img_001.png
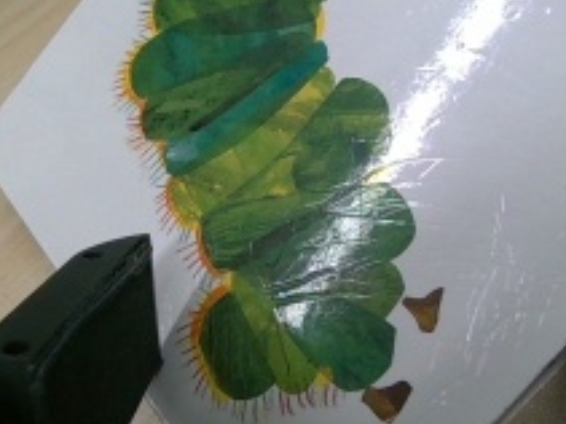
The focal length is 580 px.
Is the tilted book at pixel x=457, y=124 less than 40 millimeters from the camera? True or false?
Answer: False
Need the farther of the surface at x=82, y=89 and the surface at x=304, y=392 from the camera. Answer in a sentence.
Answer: Between the surface at x=304, y=392 and the surface at x=82, y=89, the one that lies farther from the camera is the surface at x=82, y=89.
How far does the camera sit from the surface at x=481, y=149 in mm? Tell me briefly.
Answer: The depth of the surface at x=481, y=149 is 81 millimeters.
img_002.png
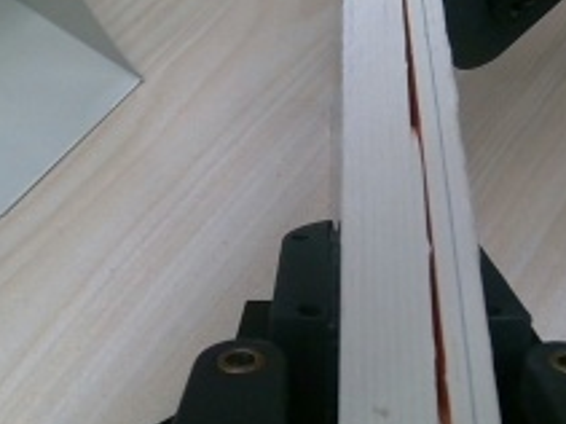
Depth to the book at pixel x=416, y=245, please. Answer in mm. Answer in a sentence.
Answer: The camera sees the book at pixel x=416, y=245 at a depth of 78 millimeters.
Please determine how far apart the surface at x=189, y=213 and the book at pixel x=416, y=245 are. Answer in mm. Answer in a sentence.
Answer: The distance of the surface at x=189, y=213 from the book at pixel x=416, y=245 is about 150 millimeters.
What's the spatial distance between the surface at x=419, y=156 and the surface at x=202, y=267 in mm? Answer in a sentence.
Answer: Measured point to point, the surface at x=419, y=156 and the surface at x=202, y=267 are 133 millimeters apart.
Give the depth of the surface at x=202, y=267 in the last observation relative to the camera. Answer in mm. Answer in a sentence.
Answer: The camera's distance to the surface at x=202, y=267 in the last observation comes out to 208 millimeters.
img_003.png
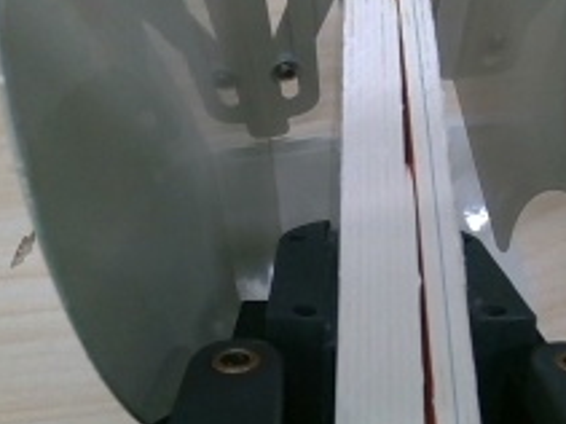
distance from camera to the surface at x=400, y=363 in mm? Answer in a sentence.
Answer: Measured from the camera, the surface at x=400, y=363 is 67 millimeters away.
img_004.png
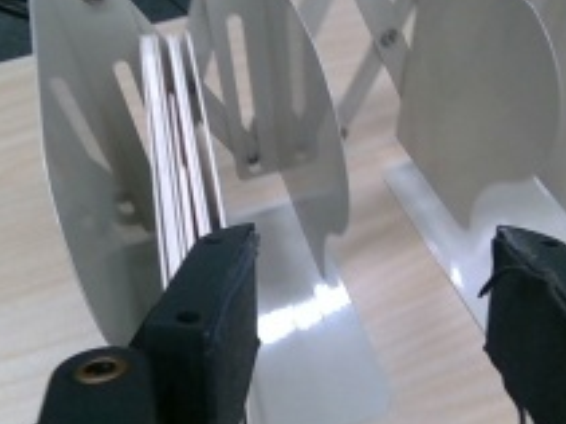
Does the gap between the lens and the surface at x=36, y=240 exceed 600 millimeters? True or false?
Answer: False
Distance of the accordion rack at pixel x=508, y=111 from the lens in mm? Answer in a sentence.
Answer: The camera's distance to the accordion rack at pixel x=508, y=111 comes out to 230 millimeters.
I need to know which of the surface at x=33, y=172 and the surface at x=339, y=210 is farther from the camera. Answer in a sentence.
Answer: Between the surface at x=339, y=210 and the surface at x=33, y=172, the one that lies farther from the camera is the surface at x=33, y=172.
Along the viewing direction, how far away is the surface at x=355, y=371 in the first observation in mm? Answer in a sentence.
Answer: The estimated depth of the surface at x=355, y=371 in the first observation from the camera is 81 millimeters.
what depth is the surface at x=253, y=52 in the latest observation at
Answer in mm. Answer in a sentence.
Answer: The depth of the surface at x=253, y=52 in the latest observation is 259 millimeters.
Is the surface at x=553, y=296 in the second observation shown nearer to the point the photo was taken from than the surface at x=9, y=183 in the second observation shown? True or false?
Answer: True
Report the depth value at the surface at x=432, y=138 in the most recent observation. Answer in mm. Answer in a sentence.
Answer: Measured from the camera, the surface at x=432, y=138 in the most recent observation is 302 millimeters away.
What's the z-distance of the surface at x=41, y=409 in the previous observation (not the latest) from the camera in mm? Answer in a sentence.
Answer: From where the picture was taken, the surface at x=41, y=409 in the previous observation (not the latest) is about 201 millimeters away.
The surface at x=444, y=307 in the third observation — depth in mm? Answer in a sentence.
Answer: The range from the camera to the surface at x=444, y=307 in the third observation is 73 millimeters.
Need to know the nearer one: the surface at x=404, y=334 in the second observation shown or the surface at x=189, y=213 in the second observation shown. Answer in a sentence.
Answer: Depth-wise, of the surface at x=404, y=334 in the second observation shown and the surface at x=189, y=213 in the second observation shown, the nearer is the surface at x=404, y=334 in the second observation shown.
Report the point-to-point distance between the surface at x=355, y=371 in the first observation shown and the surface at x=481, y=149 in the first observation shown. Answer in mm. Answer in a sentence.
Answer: The surface at x=481, y=149 in the first observation shown lies at a distance from the surface at x=355, y=371 in the first observation shown of about 36 millimeters.
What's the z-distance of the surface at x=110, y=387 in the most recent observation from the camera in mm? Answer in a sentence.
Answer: From where the picture was taken, the surface at x=110, y=387 in the most recent observation is about 67 millimeters away.
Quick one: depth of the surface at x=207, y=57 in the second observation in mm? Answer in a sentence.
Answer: Measured from the camera, the surface at x=207, y=57 in the second observation is 251 millimeters away.
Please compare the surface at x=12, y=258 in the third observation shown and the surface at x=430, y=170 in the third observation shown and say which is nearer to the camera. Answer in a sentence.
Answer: Comparing how far the surface at x=12, y=258 in the third observation shown and the surface at x=430, y=170 in the third observation shown are from the camera, the nearer is the surface at x=430, y=170 in the third observation shown.
